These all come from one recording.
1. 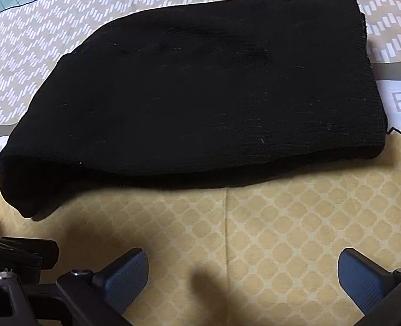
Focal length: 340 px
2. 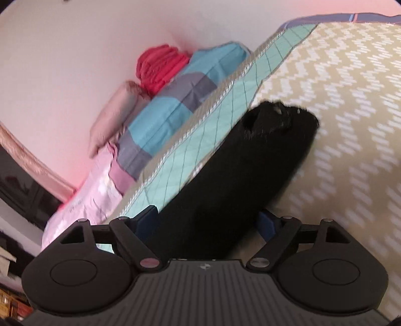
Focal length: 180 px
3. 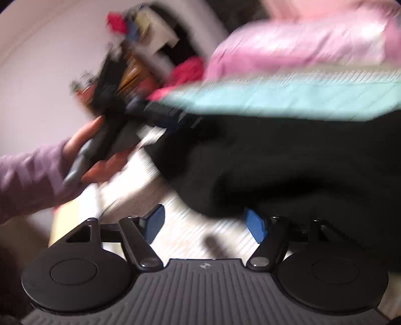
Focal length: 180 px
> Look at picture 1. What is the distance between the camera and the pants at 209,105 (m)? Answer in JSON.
{"answer_m": 0.186}
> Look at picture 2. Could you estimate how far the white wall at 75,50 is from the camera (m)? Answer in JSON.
{"answer_m": 0.877}
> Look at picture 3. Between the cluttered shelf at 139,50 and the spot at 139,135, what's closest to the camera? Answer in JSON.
{"answer": "spot at 139,135"}
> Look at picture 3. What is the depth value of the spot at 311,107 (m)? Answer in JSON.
{"answer_m": 0.200}
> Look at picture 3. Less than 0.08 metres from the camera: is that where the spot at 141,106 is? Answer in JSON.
{"answer": false}
